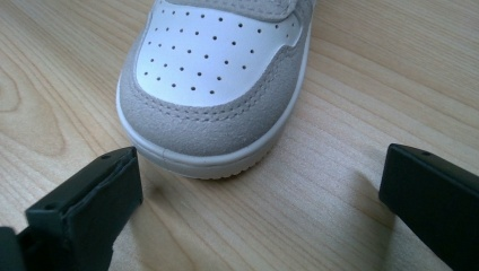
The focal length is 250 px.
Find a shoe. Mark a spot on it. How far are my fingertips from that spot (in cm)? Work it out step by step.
Where the fingertips would meet: at (258, 154), depth ≈ 11.2 cm
Shoe: at (210, 81), depth ≈ 8.3 cm
Forward = object depth - fingertip depth = 8.3 - 11.2 = -2.9 cm
Right of the fingertips ≈ -1.8 cm
Down from the fingertips ≈ -2.7 cm
Distance = √(forward² + right² + down²) = √((-2.9)² + (-1.8)² + (-2.7)²) = 4.4 cm
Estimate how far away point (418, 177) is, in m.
0.071
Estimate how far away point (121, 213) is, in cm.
7.1
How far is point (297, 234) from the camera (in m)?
0.097
